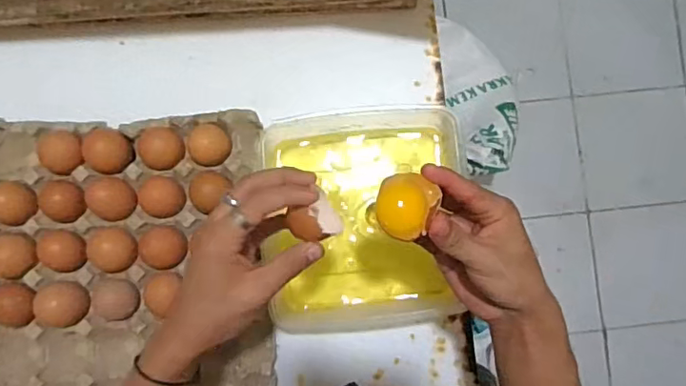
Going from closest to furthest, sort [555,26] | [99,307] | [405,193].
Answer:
[405,193] → [99,307] → [555,26]

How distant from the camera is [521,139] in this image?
1374mm

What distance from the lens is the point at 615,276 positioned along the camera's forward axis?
4.535 feet

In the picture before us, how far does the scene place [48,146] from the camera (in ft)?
1.812

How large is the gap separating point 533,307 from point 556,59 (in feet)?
3.734

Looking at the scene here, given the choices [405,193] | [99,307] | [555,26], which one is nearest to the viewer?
[405,193]

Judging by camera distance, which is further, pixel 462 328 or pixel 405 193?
pixel 462 328

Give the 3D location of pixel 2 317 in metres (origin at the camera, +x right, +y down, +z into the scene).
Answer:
(-0.336, 0.124, 0.539)

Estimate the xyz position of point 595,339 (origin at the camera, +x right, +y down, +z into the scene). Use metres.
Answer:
(0.628, 0.365, 1.326)

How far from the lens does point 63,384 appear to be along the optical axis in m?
0.557

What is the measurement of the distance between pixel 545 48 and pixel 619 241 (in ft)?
1.721

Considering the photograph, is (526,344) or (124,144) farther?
(124,144)

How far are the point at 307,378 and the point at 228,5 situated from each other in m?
0.396

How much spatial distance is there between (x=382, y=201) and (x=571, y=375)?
0.194 metres

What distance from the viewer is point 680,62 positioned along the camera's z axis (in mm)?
1406

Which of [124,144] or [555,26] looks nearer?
[124,144]

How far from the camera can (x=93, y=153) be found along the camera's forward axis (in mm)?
550

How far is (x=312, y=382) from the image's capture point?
569 mm

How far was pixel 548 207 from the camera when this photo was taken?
135.6 centimetres

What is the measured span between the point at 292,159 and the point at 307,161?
0.016 m

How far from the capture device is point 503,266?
366 millimetres

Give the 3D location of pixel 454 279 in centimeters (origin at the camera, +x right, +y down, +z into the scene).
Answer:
(8.5, 6.6, 41.1)

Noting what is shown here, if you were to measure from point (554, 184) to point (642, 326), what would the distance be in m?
0.434
